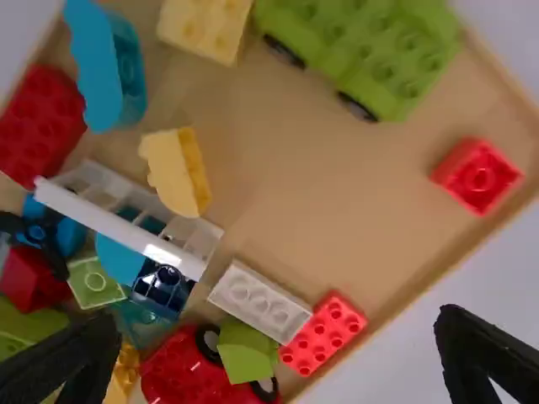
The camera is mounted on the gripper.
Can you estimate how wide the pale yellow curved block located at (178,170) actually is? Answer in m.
Around 0.031 metres.
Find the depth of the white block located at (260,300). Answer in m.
Around 0.210 metres.
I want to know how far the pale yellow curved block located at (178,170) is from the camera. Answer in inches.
Around 6.8 inches.
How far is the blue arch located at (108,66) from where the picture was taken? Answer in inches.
Around 6.1 inches.
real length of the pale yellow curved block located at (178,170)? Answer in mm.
Around 47 millimetres.
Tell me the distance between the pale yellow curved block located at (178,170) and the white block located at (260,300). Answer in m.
Around 0.097 metres.
